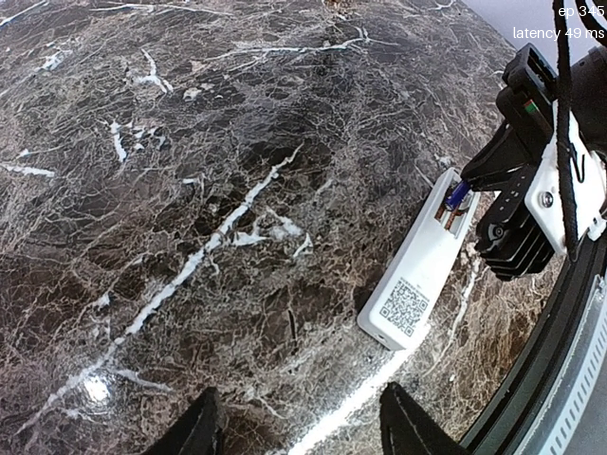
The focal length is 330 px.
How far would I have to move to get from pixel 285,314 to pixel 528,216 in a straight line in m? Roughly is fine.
roughly 0.14m
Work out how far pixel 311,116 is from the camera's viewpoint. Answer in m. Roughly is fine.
roughly 0.25m
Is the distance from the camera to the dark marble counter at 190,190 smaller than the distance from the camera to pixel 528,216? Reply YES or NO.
NO
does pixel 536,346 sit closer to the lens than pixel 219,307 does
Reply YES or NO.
NO
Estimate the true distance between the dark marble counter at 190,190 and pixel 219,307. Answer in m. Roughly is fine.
roughly 0.08m
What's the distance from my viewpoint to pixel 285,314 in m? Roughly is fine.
roughly 0.19m
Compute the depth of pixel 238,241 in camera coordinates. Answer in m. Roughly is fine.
roughly 0.20m
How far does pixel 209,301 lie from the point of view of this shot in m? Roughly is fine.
roughly 0.18m
